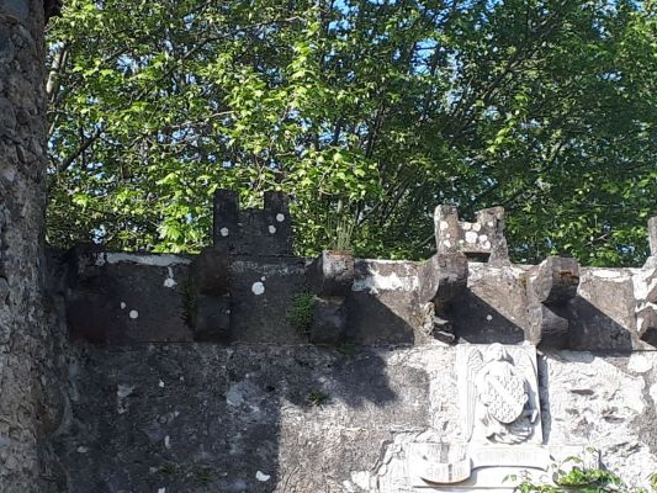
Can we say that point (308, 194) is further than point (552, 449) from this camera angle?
Yes

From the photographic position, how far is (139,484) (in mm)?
6757

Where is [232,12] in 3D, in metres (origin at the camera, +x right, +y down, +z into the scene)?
(-0.71, -1.71, 14.00)

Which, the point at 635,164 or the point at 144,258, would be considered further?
the point at 635,164

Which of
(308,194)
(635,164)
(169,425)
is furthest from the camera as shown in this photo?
(635,164)

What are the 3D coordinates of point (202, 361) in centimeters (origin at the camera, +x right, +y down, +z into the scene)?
(-46, 42, 697)

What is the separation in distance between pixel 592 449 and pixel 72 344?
2013 mm

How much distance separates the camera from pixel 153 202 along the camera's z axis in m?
13.0

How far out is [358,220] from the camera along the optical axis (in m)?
14.5

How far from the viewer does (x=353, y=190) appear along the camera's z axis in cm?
1315

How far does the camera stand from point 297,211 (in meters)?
13.6

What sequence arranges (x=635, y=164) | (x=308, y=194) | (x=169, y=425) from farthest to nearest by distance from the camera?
(x=635, y=164) > (x=308, y=194) > (x=169, y=425)

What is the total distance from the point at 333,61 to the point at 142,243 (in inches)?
98.8

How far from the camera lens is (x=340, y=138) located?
1447 cm

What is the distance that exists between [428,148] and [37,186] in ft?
29.4

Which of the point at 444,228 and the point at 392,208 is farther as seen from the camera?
the point at 392,208

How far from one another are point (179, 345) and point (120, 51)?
23.2 feet

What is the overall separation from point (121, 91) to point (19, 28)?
7.67 metres

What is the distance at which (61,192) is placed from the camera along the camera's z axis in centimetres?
1278

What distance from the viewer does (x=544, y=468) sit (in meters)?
7.14

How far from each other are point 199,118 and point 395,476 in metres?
6.76

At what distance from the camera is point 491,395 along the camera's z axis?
282 inches

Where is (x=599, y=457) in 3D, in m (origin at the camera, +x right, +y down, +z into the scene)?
(1.03, 0.80, 7.25)
